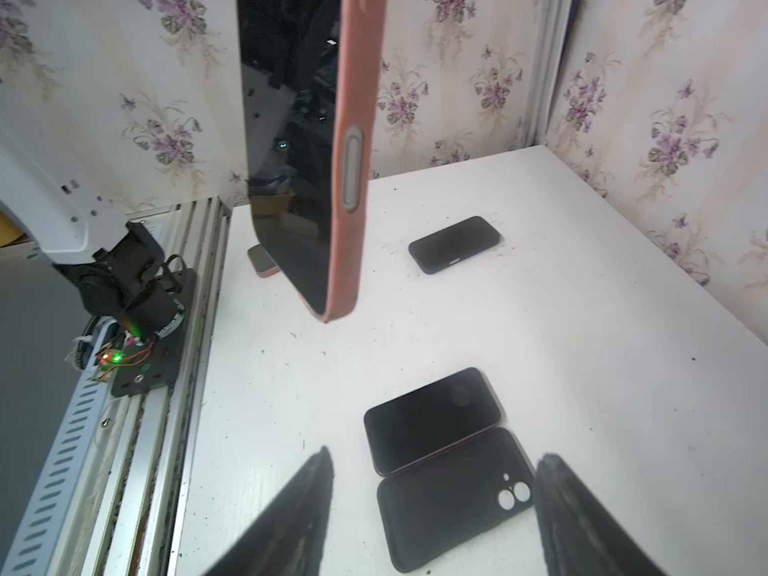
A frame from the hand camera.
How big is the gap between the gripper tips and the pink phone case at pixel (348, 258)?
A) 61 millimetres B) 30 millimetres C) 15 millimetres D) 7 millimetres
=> A
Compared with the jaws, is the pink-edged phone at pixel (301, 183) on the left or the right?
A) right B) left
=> B
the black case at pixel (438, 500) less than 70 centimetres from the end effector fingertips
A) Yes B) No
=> A
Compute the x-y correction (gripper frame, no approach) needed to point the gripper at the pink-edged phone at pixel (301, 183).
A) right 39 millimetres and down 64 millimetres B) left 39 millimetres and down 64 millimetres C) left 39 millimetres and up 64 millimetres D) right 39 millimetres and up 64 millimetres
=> C
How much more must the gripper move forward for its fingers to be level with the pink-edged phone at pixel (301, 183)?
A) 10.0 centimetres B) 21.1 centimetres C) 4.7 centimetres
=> C
